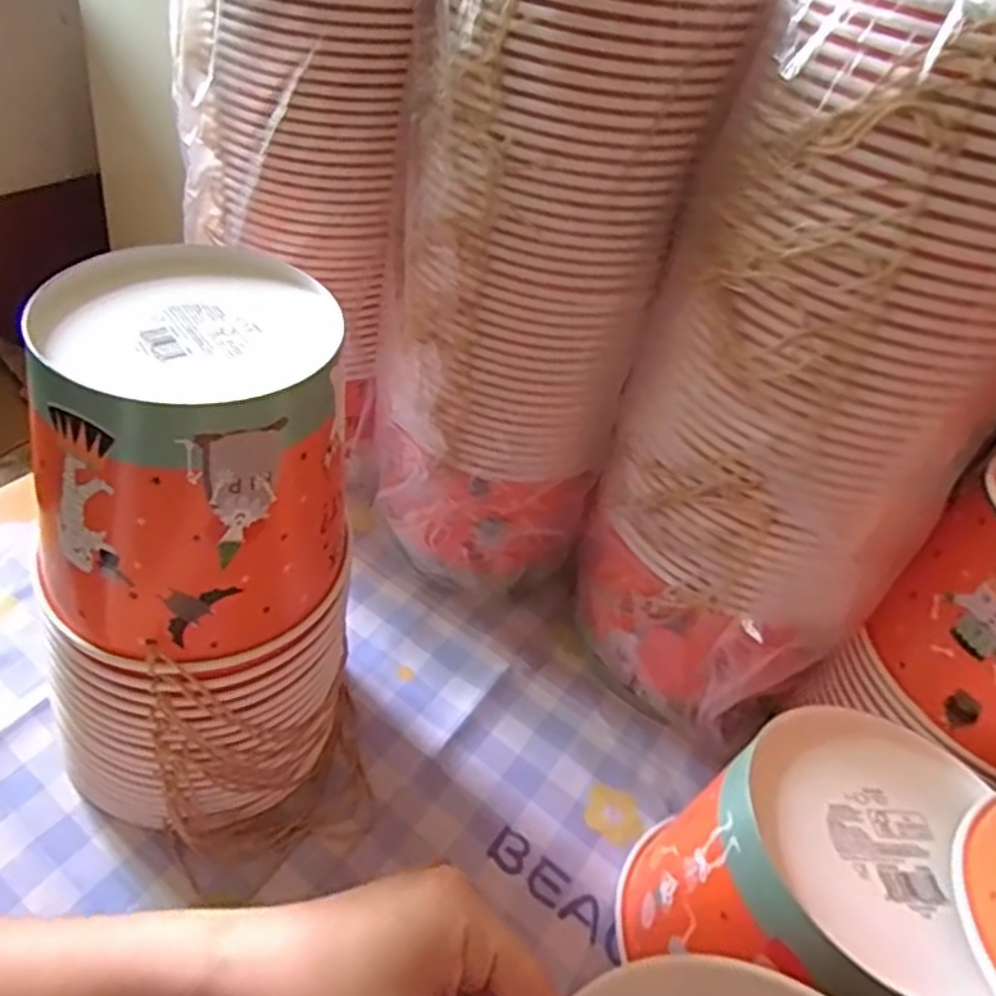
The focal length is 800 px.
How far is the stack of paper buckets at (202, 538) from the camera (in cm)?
41.2
